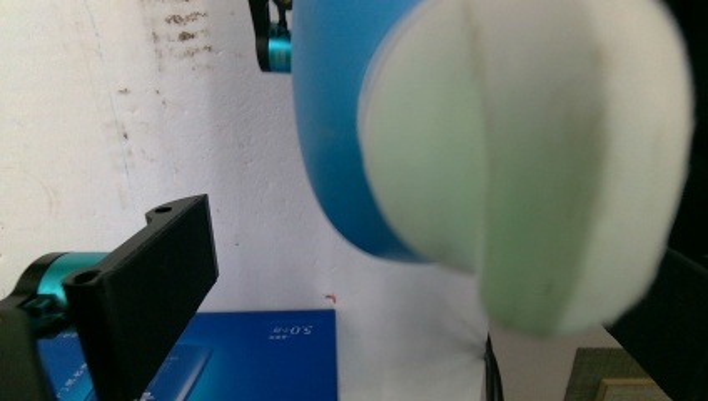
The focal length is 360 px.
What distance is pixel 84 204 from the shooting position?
0.919 feet

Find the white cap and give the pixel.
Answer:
(536, 159)

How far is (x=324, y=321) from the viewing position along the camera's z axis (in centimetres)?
30.1

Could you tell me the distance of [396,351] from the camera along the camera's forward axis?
34.1 cm

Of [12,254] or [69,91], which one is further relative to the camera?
[12,254]

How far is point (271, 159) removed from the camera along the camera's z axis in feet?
0.917

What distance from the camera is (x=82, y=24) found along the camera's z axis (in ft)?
0.801

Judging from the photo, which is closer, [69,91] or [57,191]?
[69,91]

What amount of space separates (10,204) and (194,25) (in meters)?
0.199

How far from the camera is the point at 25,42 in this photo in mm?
246

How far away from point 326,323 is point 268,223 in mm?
96

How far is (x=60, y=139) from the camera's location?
265 millimetres

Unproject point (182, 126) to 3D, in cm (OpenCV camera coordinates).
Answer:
(-12.7, -5.5, 26.8)

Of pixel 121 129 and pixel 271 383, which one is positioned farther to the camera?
pixel 121 129

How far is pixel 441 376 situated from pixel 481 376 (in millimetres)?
41

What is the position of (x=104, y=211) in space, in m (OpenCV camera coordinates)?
(-0.196, 0.008, 0.283)

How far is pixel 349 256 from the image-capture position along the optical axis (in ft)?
1.011
